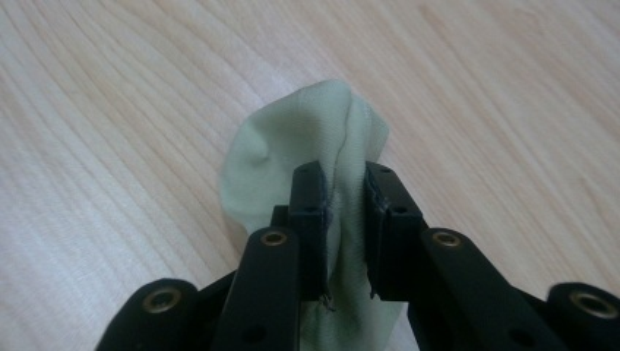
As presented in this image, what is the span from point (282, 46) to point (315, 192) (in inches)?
3.53

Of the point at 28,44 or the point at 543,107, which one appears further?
the point at 543,107

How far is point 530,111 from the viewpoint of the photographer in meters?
0.160

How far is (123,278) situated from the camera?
0.101 metres

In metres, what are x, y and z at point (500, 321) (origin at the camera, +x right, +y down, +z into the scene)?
(0.030, 0.023, 0.049)

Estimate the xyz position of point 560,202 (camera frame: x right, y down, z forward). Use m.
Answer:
(0.116, 0.013, 0.146)

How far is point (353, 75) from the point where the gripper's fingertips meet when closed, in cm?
6.3

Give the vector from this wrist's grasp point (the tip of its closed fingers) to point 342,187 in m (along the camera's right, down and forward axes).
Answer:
(0.001, -0.003, -0.021)

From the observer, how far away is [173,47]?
0.131 metres

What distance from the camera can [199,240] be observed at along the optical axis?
0.110 metres

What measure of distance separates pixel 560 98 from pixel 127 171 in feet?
0.688

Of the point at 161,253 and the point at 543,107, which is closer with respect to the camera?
the point at 161,253

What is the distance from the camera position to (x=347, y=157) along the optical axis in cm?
9.3

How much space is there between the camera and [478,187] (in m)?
0.139

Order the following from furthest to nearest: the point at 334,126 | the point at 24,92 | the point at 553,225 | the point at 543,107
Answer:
1. the point at 543,107
2. the point at 553,225
3. the point at 24,92
4. the point at 334,126

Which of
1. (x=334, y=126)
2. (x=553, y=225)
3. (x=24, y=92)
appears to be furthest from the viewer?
(x=553, y=225)

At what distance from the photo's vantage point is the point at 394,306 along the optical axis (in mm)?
92

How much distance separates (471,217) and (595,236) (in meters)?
0.064

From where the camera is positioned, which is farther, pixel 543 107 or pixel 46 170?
pixel 543 107

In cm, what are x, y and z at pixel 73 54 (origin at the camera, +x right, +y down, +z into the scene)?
(-9.1, -4.7, 12.2)

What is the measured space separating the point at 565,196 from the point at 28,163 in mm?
219

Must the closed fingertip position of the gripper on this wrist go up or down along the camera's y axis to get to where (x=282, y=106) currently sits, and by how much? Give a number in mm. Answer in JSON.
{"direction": "up", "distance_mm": 28}

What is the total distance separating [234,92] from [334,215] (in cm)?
7.1

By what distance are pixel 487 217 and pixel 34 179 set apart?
0.563 ft

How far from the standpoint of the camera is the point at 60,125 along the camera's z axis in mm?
113

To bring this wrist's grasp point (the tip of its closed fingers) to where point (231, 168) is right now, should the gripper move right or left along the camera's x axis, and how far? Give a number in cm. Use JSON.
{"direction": "left", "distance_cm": 3.3}

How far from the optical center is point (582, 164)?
0.513 ft
